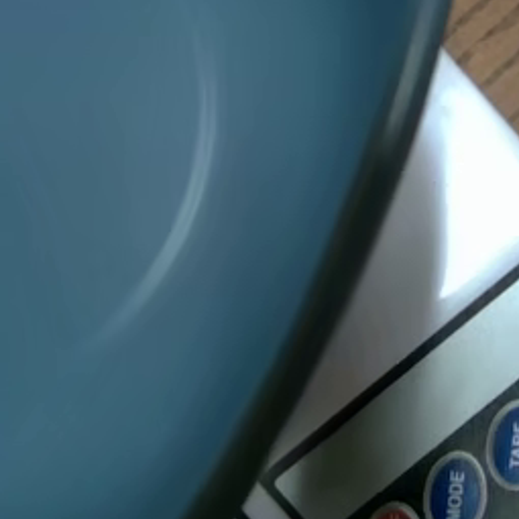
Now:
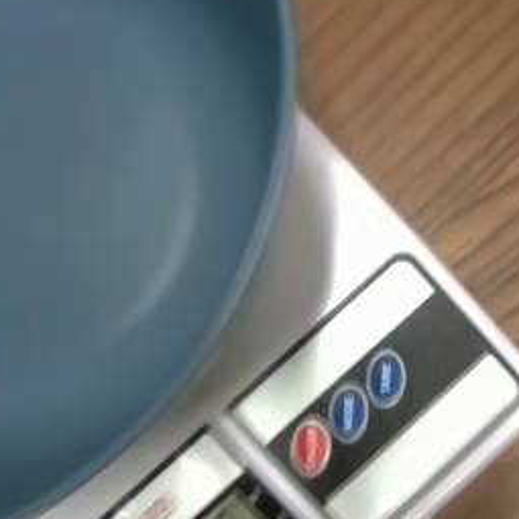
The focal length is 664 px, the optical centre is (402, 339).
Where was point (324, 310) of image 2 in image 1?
[429, 328]
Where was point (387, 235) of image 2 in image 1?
out of view
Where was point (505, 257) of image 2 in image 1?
out of view
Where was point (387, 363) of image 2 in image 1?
out of view
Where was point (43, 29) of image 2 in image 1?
out of view
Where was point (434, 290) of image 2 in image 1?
out of view
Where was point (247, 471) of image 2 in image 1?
out of view
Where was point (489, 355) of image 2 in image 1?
out of view
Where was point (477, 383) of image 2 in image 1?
out of view
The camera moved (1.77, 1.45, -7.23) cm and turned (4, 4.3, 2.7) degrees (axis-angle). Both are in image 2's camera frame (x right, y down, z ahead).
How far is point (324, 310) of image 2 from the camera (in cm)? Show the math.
Match in image 1: (429, 328)
Lens distortion: small
With the camera's turn undone = (429, 328) rotated by (-4, -4.3, -2.7) degrees = (380, 374)
Parallax in y = 374 - 310 = 64 px
Pixels from centre = 374 - 339 = 35 px
Depth = (focal length * move down - pixels from centre * move ahead) / parallax = (664 * 1.45 - 35 * (-7.23)) / 64 = (962.8 - (-253.05)) / 64 = 1215.85 / 64 = 19.0 cm
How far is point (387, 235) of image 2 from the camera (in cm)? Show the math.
Match in image 1: out of view, so can't triangulate
Depth by eye ~ 18.9 cm
